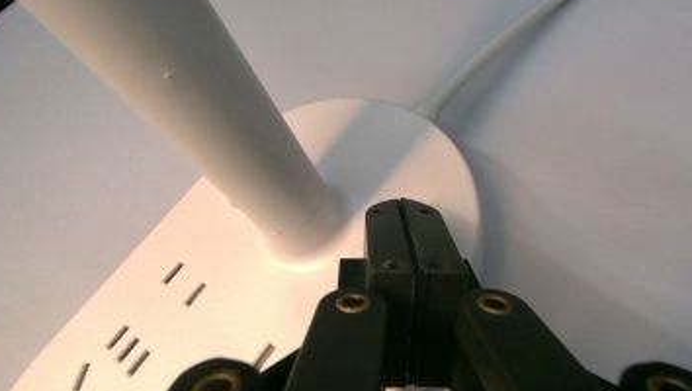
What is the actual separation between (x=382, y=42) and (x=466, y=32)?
0.040 metres

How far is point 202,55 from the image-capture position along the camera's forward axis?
0.230 feet

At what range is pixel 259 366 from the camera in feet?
0.364

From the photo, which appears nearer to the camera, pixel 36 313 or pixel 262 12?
pixel 36 313

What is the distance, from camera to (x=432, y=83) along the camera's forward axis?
0.602 feet

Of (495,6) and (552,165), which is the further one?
(495,6)

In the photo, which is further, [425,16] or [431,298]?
[425,16]

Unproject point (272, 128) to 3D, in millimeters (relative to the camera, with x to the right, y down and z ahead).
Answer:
(-15, -14, 90)

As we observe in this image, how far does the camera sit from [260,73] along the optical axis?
0.223 metres

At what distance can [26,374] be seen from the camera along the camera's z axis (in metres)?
0.133

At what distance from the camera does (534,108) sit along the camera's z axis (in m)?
0.162

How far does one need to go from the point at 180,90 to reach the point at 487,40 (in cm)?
15.5

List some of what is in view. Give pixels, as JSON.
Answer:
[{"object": "white cord", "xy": [505, 38]}]

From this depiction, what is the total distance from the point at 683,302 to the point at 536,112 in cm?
7.9

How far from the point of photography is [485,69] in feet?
0.586

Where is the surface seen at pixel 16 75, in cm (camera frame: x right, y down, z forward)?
(-23.5, -8.6, 30.7)

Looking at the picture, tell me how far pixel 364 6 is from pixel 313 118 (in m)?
0.104

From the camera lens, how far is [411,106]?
180mm
